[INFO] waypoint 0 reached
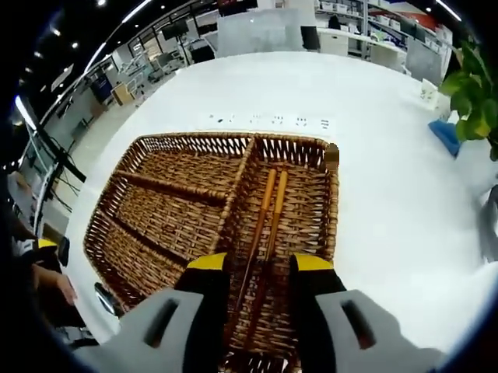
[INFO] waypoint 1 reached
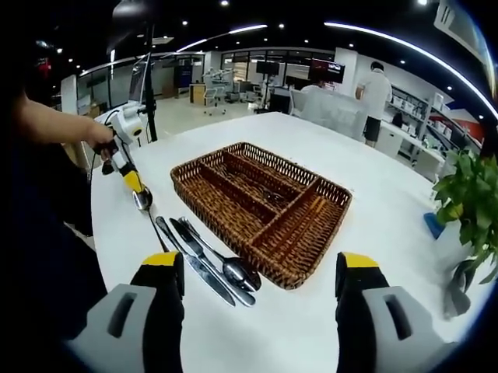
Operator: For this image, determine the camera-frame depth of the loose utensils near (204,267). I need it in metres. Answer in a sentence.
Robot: The range from the camera to the loose utensils near (204,267) is 0.230 m.
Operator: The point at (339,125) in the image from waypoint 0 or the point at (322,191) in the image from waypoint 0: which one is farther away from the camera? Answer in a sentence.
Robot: For the point at (339,125) in the image from waypoint 0 versus the point at (322,191) in the image from waypoint 0, the deeper object is the point at (339,125) in the image from waypoint 0.
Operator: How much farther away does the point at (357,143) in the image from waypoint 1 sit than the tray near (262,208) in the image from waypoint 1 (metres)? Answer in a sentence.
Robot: Subtracting the depth of the tray near (262,208) in the image from waypoint 1 from that of the point at (357,143) in the image from waypoint 1 gives 0.521 m.
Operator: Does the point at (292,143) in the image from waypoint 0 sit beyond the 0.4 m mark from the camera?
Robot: no
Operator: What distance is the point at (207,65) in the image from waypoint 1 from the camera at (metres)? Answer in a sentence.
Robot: The estimated depth of the point at (207,65) in the image from waypoint 1 from the camera is 5.275 m.
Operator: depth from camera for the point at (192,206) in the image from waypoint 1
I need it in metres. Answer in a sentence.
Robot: Relative to the camera, the point at (192,206) in the image from waypoint 1 sits at a depth of 0.311 m.
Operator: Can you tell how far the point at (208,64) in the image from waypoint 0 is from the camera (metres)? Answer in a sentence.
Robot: Along the camera's viewing axis, the point at (208,64) in the image from waypoint 0 is 0.634 m out.
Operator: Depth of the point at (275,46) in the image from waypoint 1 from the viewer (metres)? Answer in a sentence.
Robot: The camera's distance to the point at (275,46) in the image from waypoint 1 comes out to 4.329 m.
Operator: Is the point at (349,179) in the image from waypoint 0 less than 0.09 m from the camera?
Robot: no
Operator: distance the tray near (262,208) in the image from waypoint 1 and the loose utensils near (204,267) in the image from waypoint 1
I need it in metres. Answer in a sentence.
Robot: Measured point to point, the tray near (262,208) in the image from waypoint 1 and the loose utensils near (204,267) in the image from waypoint 1 are 0.148 m apart.
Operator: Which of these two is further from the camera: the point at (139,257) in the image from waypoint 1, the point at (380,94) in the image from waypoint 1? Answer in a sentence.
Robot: When the point at (139,257) in the image from waypoint 1 and the point at (380,94) in the image from waypoint 1 are compared by camera distance, the farther is the point at (380,94) in the image from waypoint 1.
